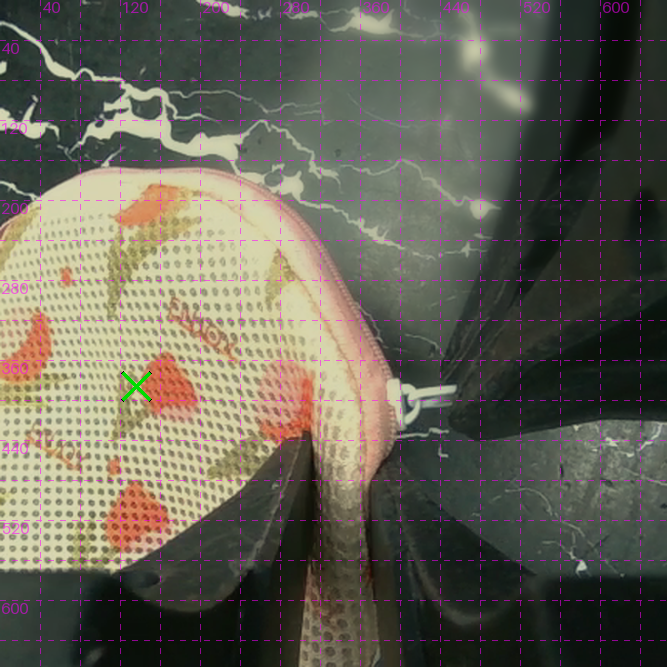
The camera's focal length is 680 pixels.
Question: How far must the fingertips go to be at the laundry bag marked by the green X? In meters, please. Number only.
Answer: 0.062

